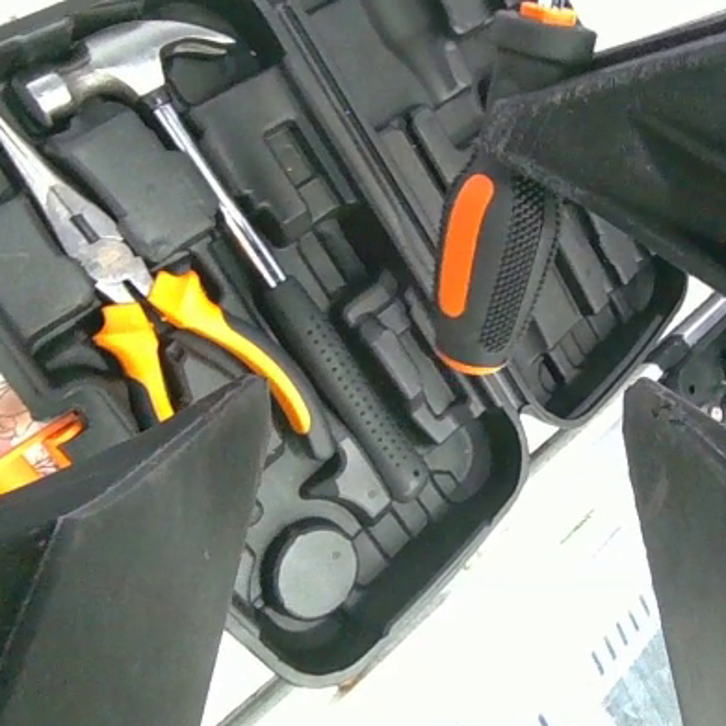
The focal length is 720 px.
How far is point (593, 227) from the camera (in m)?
0.376
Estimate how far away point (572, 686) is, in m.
0.373
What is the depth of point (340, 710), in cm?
29.9
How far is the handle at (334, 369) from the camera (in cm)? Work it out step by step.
True size ~ 10.2 cm
Endpoints: (277, 289), (419, 490)
Size in pixels = sqrt((419 - 277)**2 + (490 - 289)**2) = 246 px
Distance = focal length * true size / size in pixels = 720 * 10.2 / 246 = 29.9 cm
